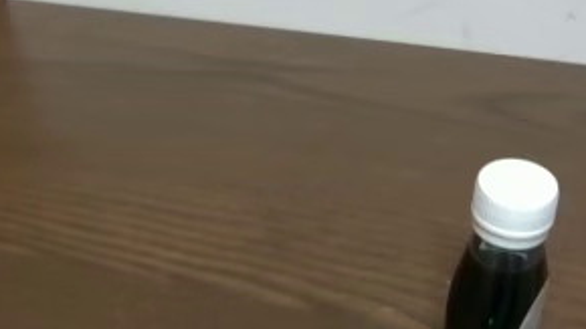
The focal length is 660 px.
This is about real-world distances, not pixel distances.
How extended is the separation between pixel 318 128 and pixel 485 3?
0.208 metres

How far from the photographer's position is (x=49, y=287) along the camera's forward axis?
14.15 inches

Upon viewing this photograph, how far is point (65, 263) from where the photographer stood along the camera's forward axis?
0.376 metres

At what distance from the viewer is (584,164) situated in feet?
1.419

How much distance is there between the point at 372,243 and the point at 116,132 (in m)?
0.221

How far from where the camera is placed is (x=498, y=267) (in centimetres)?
23.4

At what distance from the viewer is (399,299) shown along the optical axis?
13.29 inches

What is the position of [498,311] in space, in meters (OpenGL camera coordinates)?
(0.077, -0.056, -0.240)

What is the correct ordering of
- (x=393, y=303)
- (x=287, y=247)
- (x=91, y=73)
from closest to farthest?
(x=393, y=303), (x=287, y=247), (x=91, y=73)

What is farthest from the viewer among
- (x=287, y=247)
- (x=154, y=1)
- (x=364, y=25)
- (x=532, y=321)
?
(x=154, y=1)

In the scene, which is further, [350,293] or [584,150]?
[584,150]

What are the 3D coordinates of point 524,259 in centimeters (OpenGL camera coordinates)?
(8.4, -3.5, -23.1)

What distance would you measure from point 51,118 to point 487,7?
0.373 metres

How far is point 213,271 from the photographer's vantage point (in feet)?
1.194

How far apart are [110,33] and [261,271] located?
1.269 ft

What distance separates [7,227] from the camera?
405 mm

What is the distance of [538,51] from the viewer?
573 millimetres

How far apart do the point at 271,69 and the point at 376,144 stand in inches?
5.97

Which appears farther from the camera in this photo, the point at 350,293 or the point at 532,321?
the point at 350,293

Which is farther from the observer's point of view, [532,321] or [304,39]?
[304,39]

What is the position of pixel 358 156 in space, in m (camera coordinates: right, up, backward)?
(0.047, 0.006, -0.455)

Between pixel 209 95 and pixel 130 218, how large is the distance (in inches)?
6.42

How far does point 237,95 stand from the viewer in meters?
0.539
